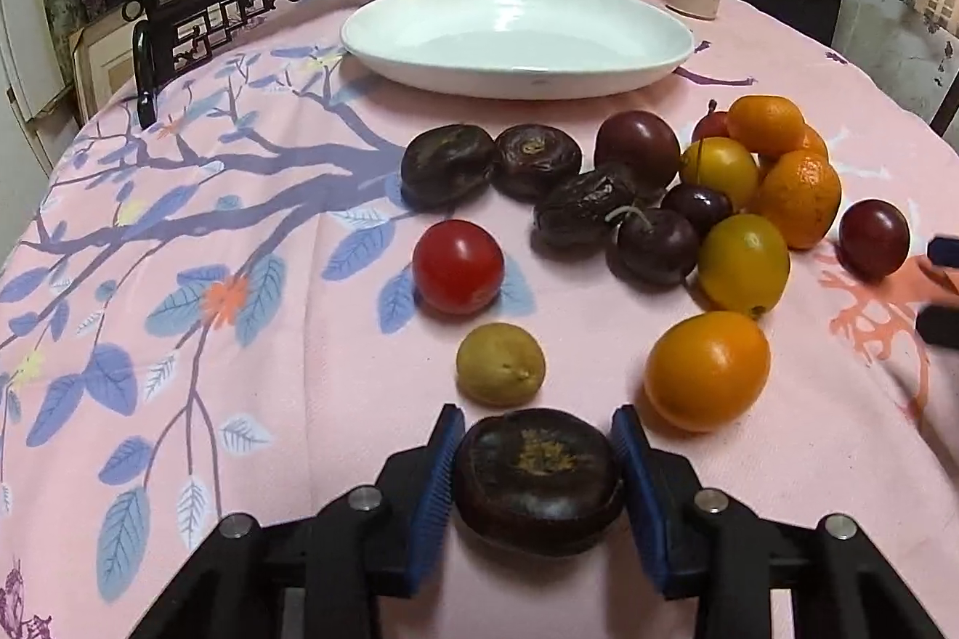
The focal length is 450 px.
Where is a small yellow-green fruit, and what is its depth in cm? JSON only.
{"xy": [500, 364], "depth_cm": 11.9}
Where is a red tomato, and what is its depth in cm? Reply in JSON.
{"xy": [458, 266], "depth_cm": 13.7}
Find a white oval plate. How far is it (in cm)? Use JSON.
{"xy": [518, 37], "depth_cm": 31.1}
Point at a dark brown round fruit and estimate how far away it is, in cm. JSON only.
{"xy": [540, 476], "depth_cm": 9.3}
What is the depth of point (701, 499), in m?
0.075
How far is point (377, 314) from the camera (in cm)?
14.9
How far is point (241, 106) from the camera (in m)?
0.249
